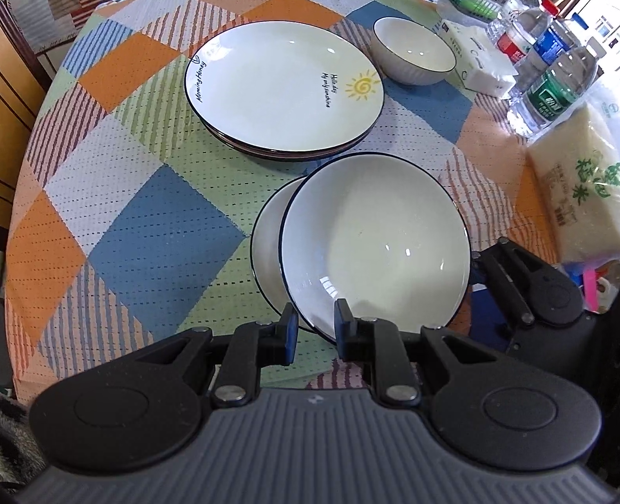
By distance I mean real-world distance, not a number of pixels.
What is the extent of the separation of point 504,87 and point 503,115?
0.05 meters

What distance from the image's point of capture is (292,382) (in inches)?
8.99

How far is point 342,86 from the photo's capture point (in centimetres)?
28.7

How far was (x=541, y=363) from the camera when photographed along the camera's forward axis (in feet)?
0.37

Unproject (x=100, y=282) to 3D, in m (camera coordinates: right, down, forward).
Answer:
(-0.198, 0.031, 0.224)

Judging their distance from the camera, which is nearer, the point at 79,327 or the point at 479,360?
the point at 479,360

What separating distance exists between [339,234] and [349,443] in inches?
5.05

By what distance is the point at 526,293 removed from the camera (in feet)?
0.48

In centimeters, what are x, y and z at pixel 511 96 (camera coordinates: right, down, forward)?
(34.6, -26.3, 35.8)

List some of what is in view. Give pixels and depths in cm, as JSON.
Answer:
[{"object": "white tissue pack", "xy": [483, 64], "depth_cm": 31.8}]

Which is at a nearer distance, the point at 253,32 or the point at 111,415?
the point at 111,415

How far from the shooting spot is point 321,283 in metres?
0.16

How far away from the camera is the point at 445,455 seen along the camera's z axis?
4.1 cm

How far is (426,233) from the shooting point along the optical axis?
0.577 feet

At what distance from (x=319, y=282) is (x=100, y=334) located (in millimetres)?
216

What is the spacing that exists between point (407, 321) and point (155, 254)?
21.6 cm

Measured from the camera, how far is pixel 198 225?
253 mm

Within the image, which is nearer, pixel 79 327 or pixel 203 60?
pixel 79 327
